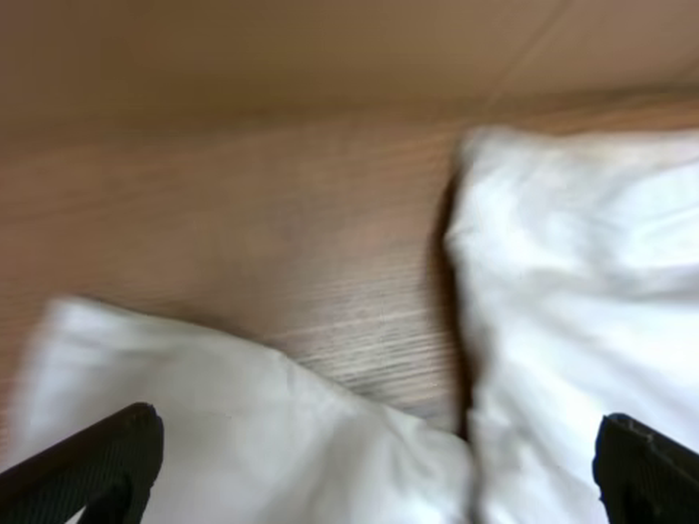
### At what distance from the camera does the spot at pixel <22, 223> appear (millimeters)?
about 228 mm

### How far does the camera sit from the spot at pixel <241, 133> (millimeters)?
about 248 mm

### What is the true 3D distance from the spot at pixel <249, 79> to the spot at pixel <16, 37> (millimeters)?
about 87 mm

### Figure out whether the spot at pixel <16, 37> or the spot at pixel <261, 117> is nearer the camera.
the spot at pixel <16, 37>

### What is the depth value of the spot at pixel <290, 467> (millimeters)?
about 216 mm

